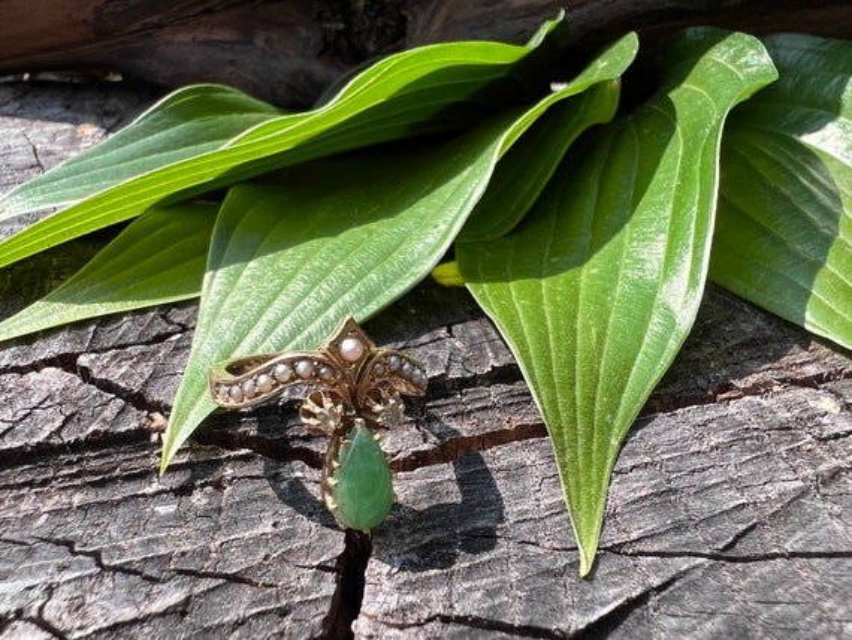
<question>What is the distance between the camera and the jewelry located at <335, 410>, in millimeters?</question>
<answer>approximately 145 mm</answer>
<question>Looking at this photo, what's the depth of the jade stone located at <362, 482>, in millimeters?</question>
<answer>approximately 133 mm</answer>
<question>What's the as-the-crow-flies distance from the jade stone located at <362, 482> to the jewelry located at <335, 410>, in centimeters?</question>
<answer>approximately 1.3 cm</answer>
